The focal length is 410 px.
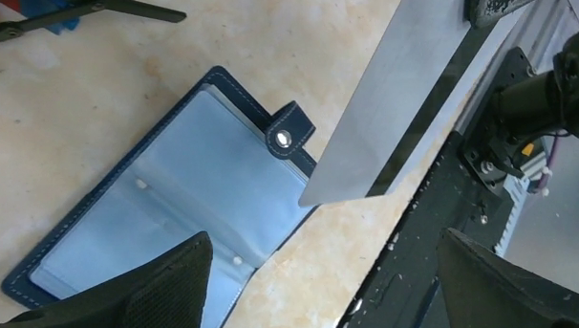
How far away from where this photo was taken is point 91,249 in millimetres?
213

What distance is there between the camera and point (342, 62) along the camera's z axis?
0.34 meters

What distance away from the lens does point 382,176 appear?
16.4cm

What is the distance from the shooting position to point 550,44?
0.55 m

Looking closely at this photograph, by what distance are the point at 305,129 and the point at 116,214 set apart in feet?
0.36

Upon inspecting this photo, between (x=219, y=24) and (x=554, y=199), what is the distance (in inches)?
17.49

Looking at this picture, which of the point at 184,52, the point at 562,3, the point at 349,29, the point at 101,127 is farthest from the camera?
the point at 562,3

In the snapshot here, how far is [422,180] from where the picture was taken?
1.209 ft

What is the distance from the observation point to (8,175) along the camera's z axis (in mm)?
210

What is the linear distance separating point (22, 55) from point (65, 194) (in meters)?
0.07

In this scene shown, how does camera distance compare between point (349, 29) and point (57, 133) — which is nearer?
point (57, 133)

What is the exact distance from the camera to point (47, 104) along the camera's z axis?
0.738ft

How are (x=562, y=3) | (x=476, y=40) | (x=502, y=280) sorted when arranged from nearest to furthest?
(x=502, y=280) → (x=476, y=40) → (x=562, y=3)

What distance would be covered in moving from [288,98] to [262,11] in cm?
6.5

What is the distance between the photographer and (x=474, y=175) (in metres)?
0.40

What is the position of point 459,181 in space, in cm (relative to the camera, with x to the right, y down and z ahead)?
(16.7, 1.7, 39.1)

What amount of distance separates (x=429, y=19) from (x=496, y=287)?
2.96 inches

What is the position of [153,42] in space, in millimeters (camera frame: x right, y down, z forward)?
(-81, -73, 261)

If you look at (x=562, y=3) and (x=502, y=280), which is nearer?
(x=502, y=280)

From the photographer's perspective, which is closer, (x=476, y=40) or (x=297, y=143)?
(x=476, y=40)

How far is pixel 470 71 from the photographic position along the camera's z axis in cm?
14.4

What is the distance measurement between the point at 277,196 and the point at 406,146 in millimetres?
107

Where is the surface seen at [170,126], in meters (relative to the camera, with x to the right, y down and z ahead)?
(-0.063, -0.020, 0.229)
